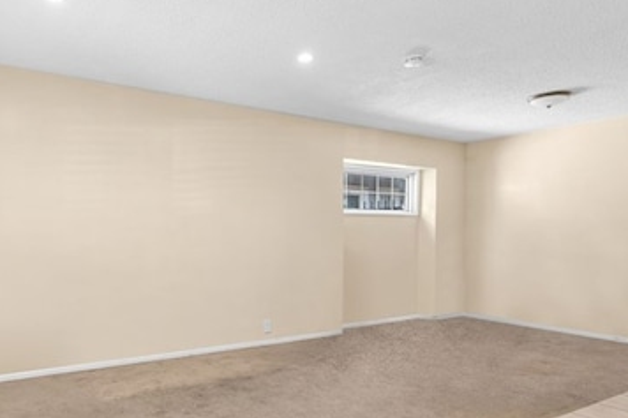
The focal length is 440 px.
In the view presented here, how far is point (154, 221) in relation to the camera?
378 cm

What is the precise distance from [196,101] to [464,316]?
485 cm

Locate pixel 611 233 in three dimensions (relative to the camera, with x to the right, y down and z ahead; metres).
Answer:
(3.13, 0.31, 5.66)

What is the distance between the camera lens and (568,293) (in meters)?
5.92

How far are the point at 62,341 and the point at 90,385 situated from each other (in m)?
0.49

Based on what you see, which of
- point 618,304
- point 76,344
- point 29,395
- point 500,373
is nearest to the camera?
point 29,395

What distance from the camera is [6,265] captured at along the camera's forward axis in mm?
2943

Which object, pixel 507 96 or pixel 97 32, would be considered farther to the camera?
pixel 507 96

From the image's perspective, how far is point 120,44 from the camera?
2861 mm

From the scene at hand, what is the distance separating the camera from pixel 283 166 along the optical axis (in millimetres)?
4797

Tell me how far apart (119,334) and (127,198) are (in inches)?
46.9

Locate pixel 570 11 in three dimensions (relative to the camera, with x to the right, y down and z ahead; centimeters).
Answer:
(138, -110, 295)

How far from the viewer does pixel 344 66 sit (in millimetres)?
3582

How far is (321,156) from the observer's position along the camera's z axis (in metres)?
5.19

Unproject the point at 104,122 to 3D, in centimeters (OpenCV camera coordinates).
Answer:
(-180, -74, 352)

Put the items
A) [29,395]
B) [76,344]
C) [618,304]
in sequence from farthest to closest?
1. [618,304]
2. [76,344]
3. [29,395]

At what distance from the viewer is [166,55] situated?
3.10m

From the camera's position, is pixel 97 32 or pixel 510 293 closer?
pixel 97 32

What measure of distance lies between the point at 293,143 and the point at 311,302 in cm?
176

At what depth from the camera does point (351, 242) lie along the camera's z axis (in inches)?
229

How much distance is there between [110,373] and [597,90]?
4882 millimetres

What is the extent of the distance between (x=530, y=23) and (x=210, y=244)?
290 cm

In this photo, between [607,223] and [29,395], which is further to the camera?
[607,223]
